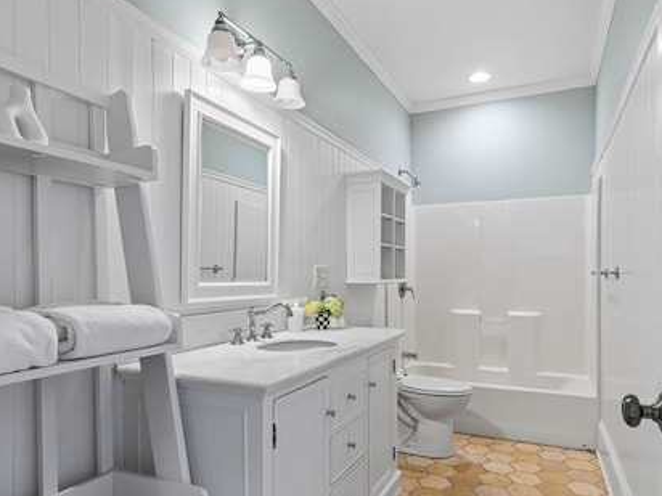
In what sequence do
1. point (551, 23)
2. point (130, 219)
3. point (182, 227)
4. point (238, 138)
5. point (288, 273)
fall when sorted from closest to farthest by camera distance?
point (130, 219) → point (182, 227) → point (238, 138) → point (288, 273) → point (551, 23)

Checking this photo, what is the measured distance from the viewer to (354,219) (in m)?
2.98

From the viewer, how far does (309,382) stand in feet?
4.71

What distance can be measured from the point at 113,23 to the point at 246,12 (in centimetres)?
79

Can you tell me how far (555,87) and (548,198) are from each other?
3.02ft

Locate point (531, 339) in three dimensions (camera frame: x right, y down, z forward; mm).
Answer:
(1577, 728, 3628)

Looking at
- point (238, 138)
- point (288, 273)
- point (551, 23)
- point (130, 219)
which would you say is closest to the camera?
point (130, 219)

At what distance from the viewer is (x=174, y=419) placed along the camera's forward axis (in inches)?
47.3

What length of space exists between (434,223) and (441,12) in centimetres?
173

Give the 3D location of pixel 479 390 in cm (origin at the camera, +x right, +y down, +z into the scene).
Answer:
(111, 107, 340)

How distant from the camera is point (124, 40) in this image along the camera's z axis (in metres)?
1.47

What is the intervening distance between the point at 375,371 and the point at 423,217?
2388 mm

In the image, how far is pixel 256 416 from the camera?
121 cm

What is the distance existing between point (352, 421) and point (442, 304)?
245 cm

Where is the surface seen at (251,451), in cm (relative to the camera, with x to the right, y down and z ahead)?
(-21, 55, 121)

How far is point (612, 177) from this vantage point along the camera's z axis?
2539 millimetres

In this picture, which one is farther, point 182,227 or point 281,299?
point 281,299

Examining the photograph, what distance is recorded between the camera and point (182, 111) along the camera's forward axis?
66.8 inches

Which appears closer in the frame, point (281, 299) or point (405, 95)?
point (281, 299)

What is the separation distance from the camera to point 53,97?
4.12 feet

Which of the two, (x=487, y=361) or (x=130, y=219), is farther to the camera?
(x=487, y=361)

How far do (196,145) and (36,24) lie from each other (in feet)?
1.98

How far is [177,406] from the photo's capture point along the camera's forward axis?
1214 mm
